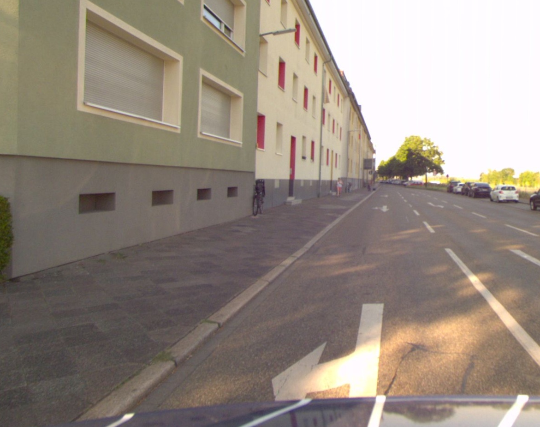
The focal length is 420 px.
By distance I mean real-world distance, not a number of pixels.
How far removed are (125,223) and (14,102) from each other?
2972mm

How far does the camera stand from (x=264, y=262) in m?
8.59

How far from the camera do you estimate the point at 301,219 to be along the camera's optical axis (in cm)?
1623

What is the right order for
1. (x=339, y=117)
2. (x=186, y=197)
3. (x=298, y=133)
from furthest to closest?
(x=339, y=117)
(x=298, y=133)
(x=186, y=197)

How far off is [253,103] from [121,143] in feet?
24.3

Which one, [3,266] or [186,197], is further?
[186,197]

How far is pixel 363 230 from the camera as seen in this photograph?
1317 cm

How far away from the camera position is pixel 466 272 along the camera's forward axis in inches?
269

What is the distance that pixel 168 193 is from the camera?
10083 mm

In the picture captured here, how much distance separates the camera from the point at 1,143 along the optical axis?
624 centimetres

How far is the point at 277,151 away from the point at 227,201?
24.6 feet

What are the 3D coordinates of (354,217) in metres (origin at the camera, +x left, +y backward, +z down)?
(-3.70, -17.49, 0.18)

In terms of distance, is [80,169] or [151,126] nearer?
[80,169]

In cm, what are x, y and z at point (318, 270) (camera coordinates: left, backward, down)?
(-98, -786, 105)

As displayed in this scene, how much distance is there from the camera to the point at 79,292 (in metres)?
6.58

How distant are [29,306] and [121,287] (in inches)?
44.1

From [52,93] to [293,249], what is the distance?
17.7 feet

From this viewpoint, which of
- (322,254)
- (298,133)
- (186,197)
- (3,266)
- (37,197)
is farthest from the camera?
(298,133)

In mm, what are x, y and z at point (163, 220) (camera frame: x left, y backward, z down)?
(2091, -9975, 132)

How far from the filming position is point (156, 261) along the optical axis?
27.6ft

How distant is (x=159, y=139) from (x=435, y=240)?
6985 mm

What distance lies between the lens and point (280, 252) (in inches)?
382

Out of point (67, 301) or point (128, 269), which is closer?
point (67, 301)
